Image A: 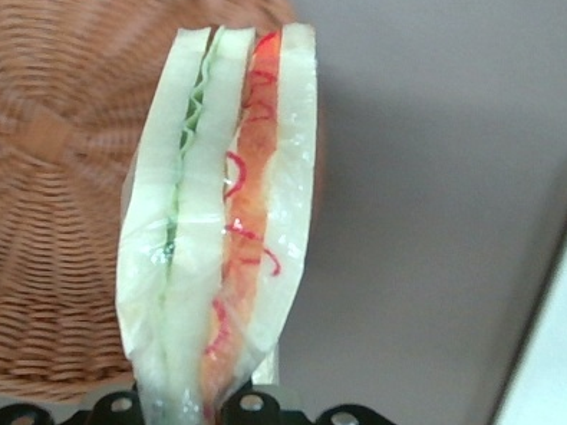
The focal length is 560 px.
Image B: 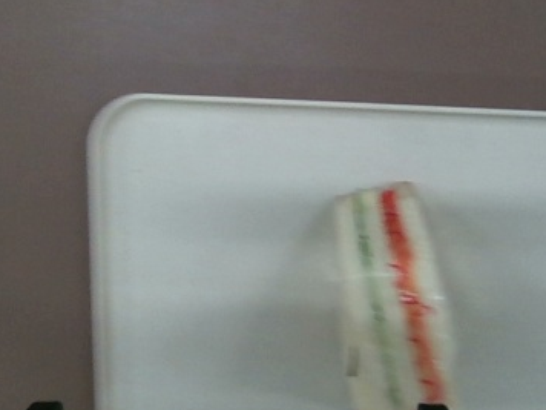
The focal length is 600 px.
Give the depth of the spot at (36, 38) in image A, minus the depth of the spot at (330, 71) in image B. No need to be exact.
-3in
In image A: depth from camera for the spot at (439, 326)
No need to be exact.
14in
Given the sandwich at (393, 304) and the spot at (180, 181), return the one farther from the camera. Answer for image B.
the spot at (180, 181)
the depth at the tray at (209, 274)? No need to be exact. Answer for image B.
15in
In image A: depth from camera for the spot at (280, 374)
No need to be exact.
15in
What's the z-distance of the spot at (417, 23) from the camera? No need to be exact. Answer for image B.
14in
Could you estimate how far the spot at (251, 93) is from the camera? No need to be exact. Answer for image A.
6in
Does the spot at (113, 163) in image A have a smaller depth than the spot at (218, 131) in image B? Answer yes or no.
yes
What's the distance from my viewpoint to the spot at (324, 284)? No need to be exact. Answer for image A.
14in
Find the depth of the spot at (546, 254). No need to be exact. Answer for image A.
13in
